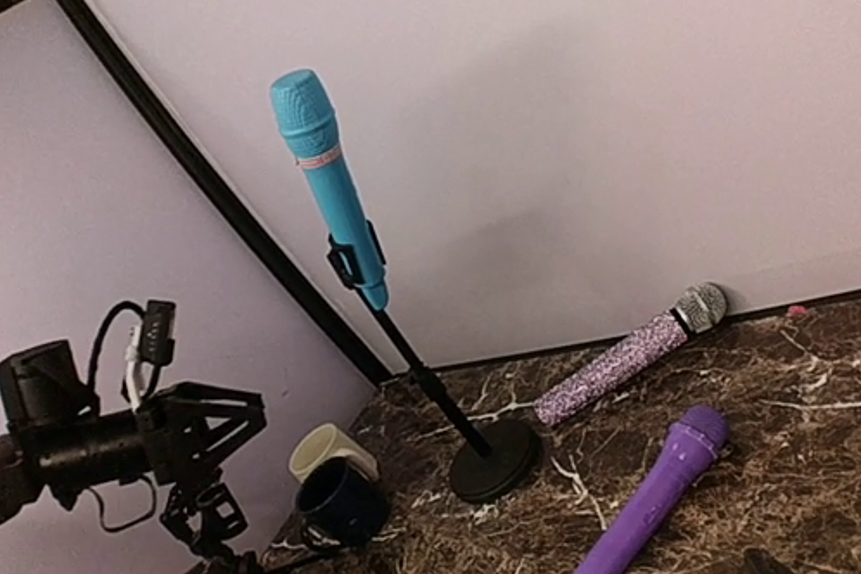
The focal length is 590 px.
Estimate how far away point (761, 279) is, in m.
0.579
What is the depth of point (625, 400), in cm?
61.5
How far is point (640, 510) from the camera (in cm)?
44.6
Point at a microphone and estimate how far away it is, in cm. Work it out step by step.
Position in the image: (702, 306)
Endpoints: (543, 421), (722, 293)
Span in the image = √((722 − 543)² + (421 − 293)²) = 220 px
Actual span ≈ 23.7 cm
Distance from the camera = focal length × actual span ÷ span in the image = 590 × 23.7 ÷ 220 = 63.6 cm
